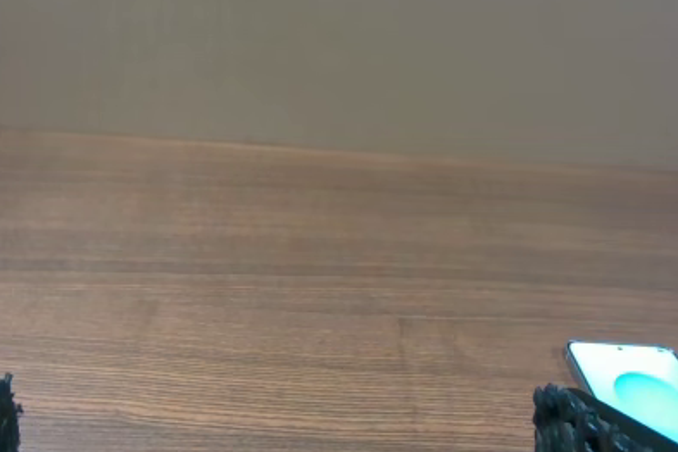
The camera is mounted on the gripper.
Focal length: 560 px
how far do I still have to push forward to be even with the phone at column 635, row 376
7.5 inches

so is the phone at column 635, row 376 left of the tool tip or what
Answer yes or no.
No

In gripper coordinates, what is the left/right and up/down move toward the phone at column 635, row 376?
8.3 inches right; 6.5 inches down

